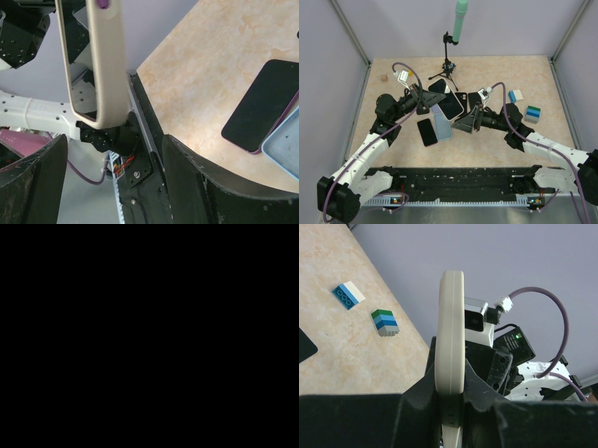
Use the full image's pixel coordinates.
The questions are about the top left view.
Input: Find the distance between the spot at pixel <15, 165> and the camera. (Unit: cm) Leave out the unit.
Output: 9.0
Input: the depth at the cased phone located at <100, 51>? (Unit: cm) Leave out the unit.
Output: 7.9
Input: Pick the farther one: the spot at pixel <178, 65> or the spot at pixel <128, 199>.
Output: spot at pixel <178, 65>
